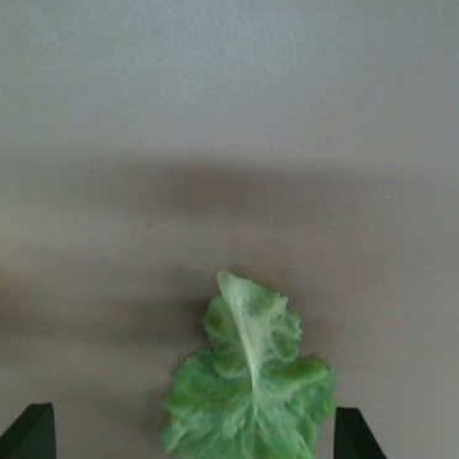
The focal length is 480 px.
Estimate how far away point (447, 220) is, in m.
0.299
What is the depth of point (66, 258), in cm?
29.6
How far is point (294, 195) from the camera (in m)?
0.291
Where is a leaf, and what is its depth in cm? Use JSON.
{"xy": [247, 404], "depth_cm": 31.5}
